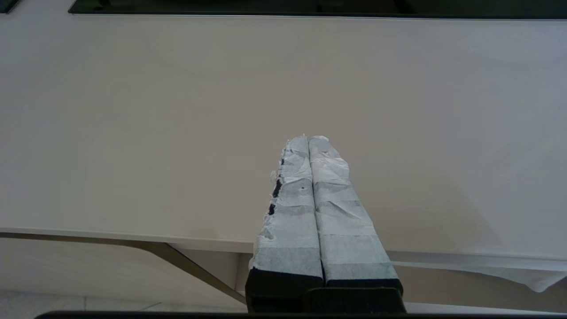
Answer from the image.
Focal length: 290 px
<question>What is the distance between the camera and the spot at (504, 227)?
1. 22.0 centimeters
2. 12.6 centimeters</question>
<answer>1</answer>
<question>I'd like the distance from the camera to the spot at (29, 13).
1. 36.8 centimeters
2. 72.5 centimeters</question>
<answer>1</answer>
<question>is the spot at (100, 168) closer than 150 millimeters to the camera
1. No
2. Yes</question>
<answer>1</answer>
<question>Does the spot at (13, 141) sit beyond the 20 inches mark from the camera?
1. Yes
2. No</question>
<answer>2</answer>
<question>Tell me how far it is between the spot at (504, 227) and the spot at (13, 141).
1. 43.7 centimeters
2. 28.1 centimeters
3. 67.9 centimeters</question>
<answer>1</answer>
